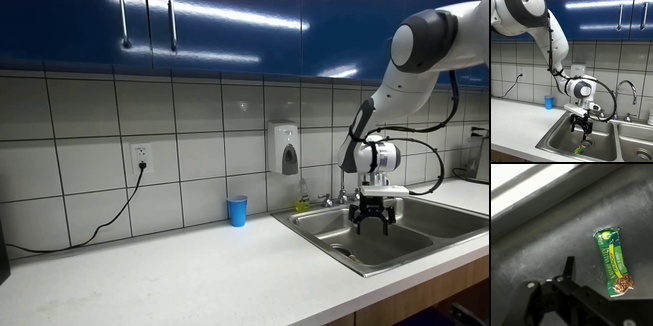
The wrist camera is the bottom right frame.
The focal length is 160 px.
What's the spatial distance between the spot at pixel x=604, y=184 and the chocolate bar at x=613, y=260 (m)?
0.135m
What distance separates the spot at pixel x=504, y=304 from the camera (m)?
0.315m
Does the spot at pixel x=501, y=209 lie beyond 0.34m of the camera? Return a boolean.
false
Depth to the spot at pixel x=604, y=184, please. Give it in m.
0.283m
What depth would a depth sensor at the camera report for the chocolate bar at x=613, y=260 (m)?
0.286m
